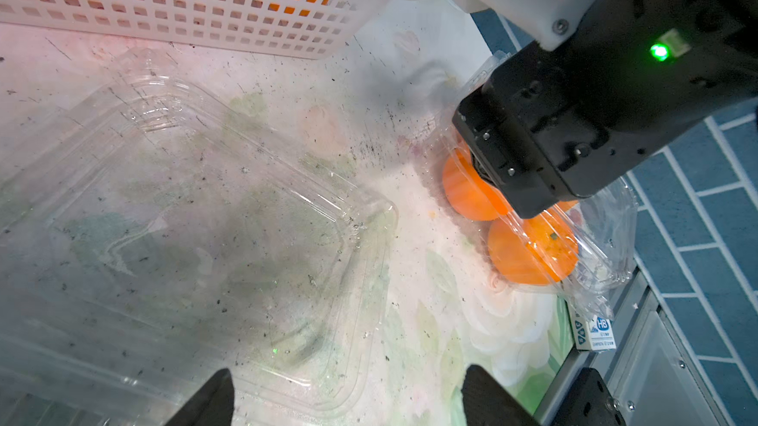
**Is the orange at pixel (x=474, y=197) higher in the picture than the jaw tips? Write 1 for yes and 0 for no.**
1.

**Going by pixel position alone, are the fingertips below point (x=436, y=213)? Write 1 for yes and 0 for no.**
1.

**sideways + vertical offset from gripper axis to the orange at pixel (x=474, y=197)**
Move 10.9 cm to the right and 2.1 cm down.

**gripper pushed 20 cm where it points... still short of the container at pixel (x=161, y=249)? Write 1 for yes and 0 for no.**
0

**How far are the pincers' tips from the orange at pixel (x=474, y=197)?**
19.9 cm from the fingertips.

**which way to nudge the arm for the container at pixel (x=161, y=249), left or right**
Going by the photo, left.

